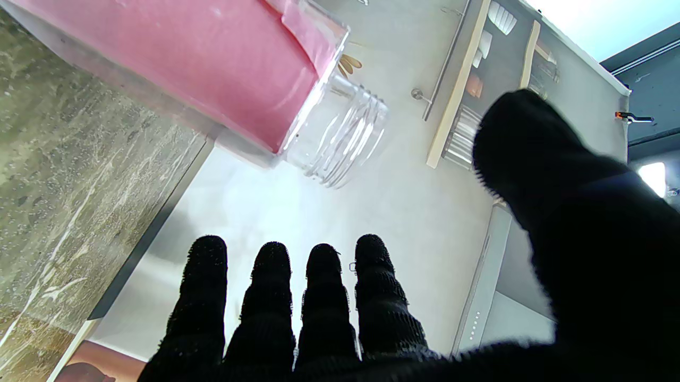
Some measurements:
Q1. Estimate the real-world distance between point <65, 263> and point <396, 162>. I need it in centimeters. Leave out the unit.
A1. 56.5

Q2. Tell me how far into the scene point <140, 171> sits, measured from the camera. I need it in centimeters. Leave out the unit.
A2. 28.8

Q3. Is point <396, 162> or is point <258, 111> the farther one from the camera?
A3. point <396, 162>

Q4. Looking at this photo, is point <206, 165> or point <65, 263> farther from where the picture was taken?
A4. point <206, 165>

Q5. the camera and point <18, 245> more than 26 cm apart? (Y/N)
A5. N

